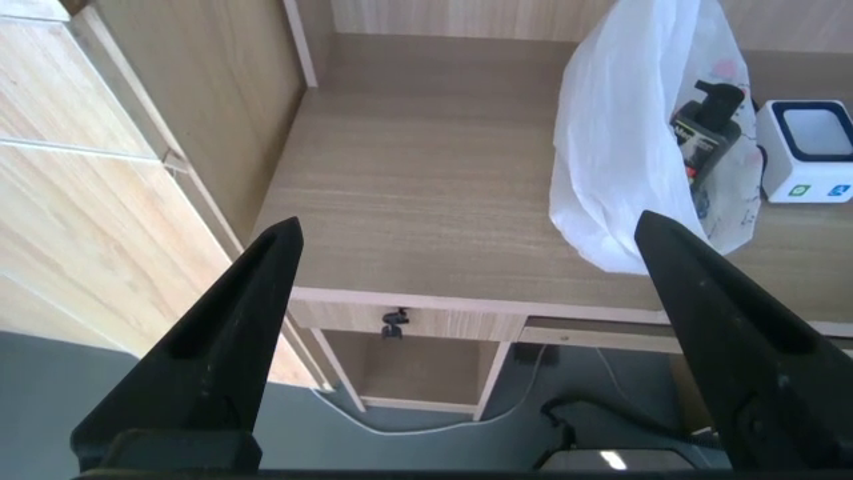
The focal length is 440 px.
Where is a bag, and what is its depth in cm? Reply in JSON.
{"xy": [661, 46], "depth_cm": 37.6}
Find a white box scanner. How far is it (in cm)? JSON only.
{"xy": [804, 127], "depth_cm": 48.2}
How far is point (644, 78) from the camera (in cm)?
37.2
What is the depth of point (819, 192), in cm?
48.1
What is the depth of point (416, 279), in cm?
43.5
